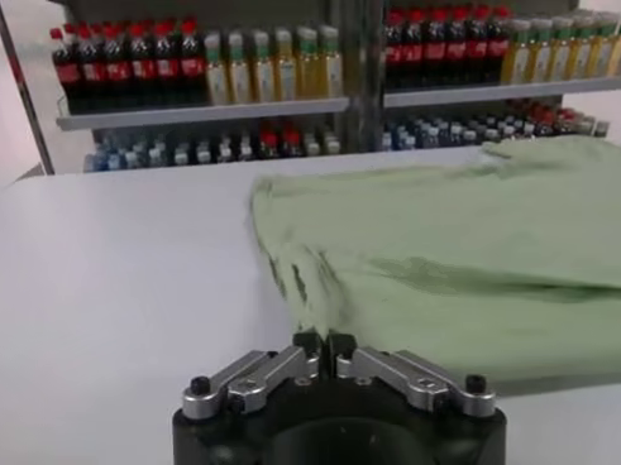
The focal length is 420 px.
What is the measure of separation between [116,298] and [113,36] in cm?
117.5

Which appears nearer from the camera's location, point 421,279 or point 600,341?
point 600,341

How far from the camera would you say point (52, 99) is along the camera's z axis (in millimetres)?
1251

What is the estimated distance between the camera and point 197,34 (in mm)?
1275

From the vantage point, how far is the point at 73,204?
45.7cm

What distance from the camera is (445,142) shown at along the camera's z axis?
1.456 m

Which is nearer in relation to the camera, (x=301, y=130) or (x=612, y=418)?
(x=612, y=418)

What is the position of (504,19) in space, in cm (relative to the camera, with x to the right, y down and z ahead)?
(61.1, -67.2, 133.7)

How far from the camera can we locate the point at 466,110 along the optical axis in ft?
5.463

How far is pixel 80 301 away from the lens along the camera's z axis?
0.302 meters

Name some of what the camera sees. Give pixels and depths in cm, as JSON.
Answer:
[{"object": "T-shirt", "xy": [501, 253], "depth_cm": 34.0}]

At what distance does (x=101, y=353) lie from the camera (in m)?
0.255

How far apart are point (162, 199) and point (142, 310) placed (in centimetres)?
19.9

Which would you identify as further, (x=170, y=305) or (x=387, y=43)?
(x=387, y=43)

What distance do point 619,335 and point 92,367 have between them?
0.320 m

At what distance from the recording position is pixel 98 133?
1.572 meters

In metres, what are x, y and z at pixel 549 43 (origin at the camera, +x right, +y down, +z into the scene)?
(0.776, -0.613, 1.377)

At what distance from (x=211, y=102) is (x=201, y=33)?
0.800 feet
